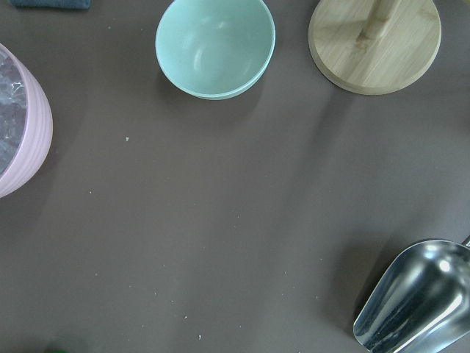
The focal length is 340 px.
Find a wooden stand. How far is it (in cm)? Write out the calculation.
Location: (372, 47)
Opposite edges: (310, 47), (438, 47)
Span in the image = 438 - 310 = 128 px
Actual span ~ 14.4 cm
Depth = focal length * actual span / span in the image = 340 * 14.4 / 128 = 38.2 cm
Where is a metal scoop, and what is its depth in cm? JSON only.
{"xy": [416, 309], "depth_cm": 34.5}
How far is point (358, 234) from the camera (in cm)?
38.2
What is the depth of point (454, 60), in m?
0.392
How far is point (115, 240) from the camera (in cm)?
41.8
